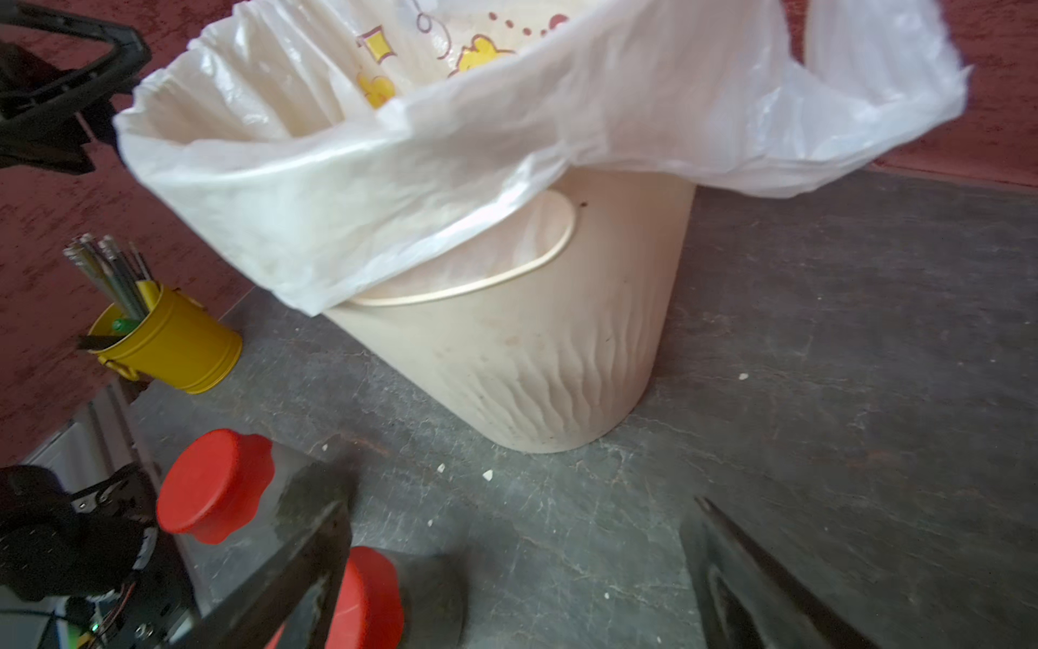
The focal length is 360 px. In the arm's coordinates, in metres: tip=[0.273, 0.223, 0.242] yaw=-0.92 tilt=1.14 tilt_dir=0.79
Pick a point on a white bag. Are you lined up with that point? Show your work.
White bag: pixel (330, 190)
Where the gripper would land if it went straight down: (602, 587)
Error right in the picture ≈ -0.030 m
Error up in the picture ≈ 0.061 m
Picture right, in the arm's axes = (cos(yaw), sin(yaw)) = (cos(-0.92), sin(-0.92)) = (0.606, -0.796)
Picture up, in the arm's axes = (-sin(yaw), cos(yaw)) = (0.796, 0.606)
Move = error right · picture right + error up · picture up = -0.030 · (0.606, -0.796) + 0.061 · (0.796, 0.606) = (0.030, 0.061) m
New position = tip + move = (0.273, 0.223) + (0.030, 0.061) = (0.303, 0.284) m
Distance to move = √(0.030² + 0.061²) = 0.068 m
Lined up (within 0.02 m)? 0.068 ≥ 0.02, so no
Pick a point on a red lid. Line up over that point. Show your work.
Red lid: pixel (221, 474)
Where the gripper would land if it went straight down: (602, 587)
Error right in the picture ≈ -0.235 m
Error up in the picture ≈ 0.051 m
Picture right, in the arm's axes = (cos(yaw), sin(yaw)) = (cos(-0.92), sin(-0.92)) = (0.606, -0.796)
Picture up, in the arm's axes = (-sin(yaw), cos(yaw)) = (0.796, 0.606)
Move = error right · picture right + error up · picture up = -0.235 · (0.606, -0.796) + 0.051 · (0.796, 0.606) = (-0.102, 0.218) m
New position = tip + move = (0.273, 0.223) + (-0.102, 0.218) = (0.171, 0.441) m
Distance to move = √((-0.102)² + 0.218²) = 0.241 m
Already lined up (within 0.02 m)? 0.241 ≥ 0.02, so no
